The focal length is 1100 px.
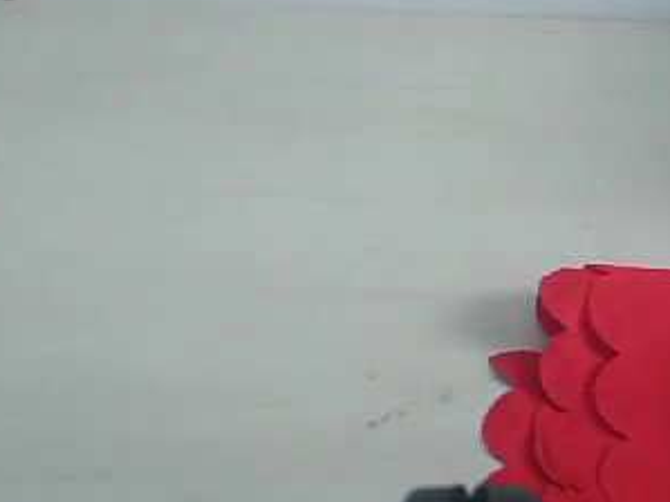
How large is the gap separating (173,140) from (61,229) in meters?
0.082

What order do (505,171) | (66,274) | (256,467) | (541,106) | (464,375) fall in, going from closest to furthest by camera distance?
(256,467), (464,375), (66,274), (505,171), (541,106)

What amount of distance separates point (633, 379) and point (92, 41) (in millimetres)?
372

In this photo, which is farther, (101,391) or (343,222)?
(343,222)

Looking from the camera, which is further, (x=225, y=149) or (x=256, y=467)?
(x=225, y=149)

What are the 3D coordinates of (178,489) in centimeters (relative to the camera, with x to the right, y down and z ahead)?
(-4.8, 7.4, 35.0)

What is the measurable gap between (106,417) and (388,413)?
0.306ft

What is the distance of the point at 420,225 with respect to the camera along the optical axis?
0.465 m

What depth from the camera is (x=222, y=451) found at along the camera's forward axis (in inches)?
14.24

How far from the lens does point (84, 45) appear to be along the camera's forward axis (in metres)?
0.612

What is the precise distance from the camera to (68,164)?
1.683 feet

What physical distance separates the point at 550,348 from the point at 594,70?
24.0 cm

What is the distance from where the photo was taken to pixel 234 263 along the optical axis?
447 millimetres

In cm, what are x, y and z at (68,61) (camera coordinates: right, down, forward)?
(-13.6, -9.8, 59.7)

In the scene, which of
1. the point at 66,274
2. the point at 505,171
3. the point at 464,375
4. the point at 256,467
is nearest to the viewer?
the point at 256,467

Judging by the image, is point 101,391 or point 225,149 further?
point 225,149

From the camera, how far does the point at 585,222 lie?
0.462m

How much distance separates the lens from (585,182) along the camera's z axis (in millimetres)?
489

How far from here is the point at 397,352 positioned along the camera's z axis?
0.398 meters

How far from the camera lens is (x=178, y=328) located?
41.5 centimetres

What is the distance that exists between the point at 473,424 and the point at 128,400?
11.7cm

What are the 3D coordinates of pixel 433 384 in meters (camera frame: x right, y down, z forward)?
(0.034, 0.047, 0.384)

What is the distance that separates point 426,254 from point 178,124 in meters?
0.158
